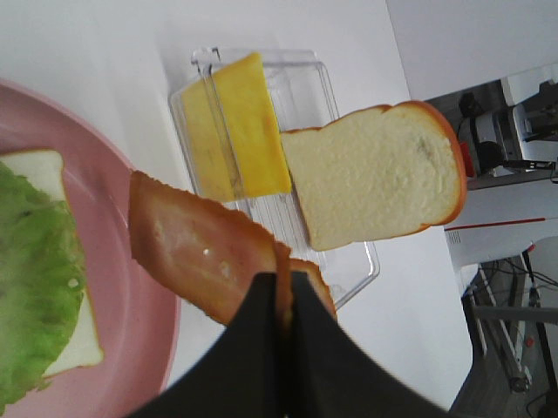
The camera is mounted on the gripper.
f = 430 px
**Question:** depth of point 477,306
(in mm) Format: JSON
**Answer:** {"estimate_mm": 2831}

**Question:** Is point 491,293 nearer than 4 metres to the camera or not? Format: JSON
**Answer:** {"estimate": true}

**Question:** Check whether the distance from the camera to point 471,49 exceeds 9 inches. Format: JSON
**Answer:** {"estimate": true}

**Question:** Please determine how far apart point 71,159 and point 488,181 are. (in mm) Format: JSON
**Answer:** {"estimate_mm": 1815}

